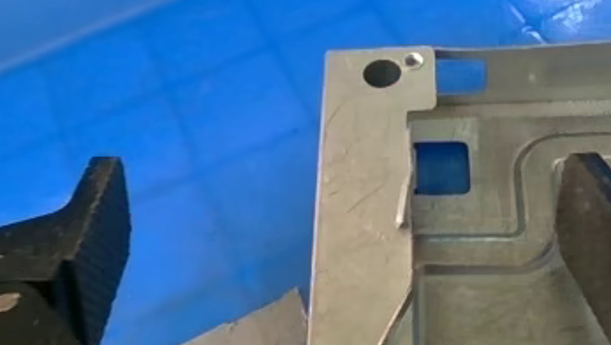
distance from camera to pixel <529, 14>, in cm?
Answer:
Around 26.7cm.
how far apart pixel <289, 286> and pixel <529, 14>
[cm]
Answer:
Around 12.8cm.
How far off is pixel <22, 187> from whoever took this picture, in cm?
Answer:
Around 26.5cm.
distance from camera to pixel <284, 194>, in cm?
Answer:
Around 24.4cm.
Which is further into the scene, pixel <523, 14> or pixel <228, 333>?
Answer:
Pixel <523, 14>.
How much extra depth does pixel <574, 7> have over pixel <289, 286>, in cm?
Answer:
Around 4.0cm.
